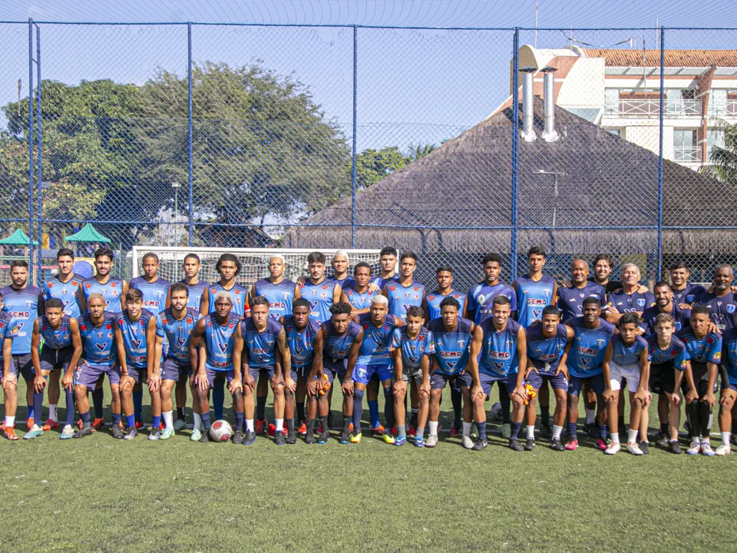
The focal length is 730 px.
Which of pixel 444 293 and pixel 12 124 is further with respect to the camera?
pixel 12 124

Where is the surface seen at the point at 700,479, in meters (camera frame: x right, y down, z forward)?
(2.67, 1.63, 5.82)

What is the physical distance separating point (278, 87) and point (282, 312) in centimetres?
966

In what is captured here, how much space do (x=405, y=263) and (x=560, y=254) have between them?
5.39m

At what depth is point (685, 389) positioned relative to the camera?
695 centimetres

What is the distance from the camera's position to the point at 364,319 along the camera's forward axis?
23.7 ft

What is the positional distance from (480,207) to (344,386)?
245 inches

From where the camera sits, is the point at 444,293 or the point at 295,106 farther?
the point at 295,106

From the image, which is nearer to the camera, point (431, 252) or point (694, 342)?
point (694, 342)

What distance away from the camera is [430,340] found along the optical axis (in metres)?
7.01

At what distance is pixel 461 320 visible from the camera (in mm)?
7026

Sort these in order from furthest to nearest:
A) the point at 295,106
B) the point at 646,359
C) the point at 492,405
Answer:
the point at 295,106 → the point at 492,405 → the point at 646,359

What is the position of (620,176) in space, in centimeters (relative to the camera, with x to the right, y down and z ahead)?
(459, -182, 1320)

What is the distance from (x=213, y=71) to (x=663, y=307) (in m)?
12.5

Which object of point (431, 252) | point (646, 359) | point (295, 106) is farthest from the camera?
point (295, 106)

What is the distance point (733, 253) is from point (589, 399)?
267 inches

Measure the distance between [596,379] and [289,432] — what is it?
2.99 meters

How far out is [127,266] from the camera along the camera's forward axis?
19.8 meters

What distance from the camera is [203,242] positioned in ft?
38.7

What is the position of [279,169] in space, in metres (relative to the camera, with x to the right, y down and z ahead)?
(-1.48, -1.77, 12.12)

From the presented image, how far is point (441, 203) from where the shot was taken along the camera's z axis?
41.6ft

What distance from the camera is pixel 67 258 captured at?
7674 mm

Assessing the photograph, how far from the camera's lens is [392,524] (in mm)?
4697
